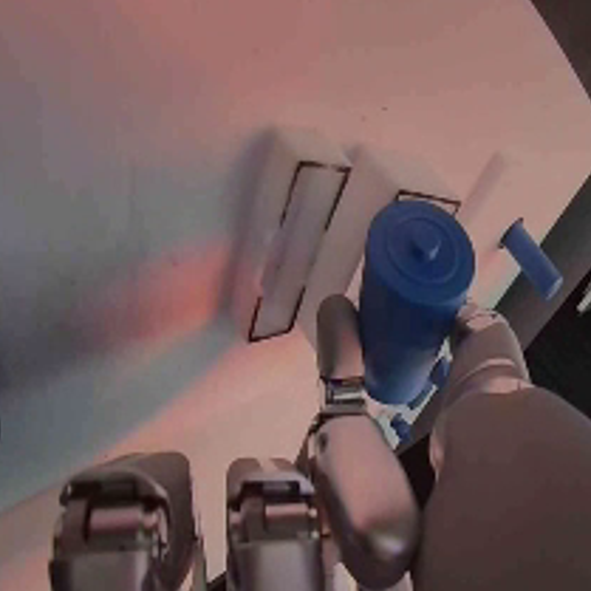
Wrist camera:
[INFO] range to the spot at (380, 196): 11.4 centimeters.
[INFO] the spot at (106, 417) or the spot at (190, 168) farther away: The spot at (106, 417).
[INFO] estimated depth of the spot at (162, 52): 7.7 centimeters.
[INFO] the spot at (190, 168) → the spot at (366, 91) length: 5.1 centimeters.
